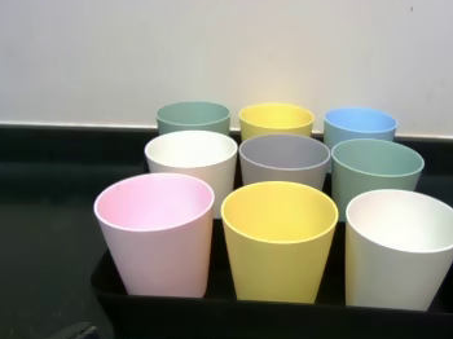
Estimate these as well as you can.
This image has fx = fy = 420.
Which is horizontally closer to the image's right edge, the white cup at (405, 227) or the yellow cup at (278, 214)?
The white cup
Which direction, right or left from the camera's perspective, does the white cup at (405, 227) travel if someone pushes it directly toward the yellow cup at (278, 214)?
Left
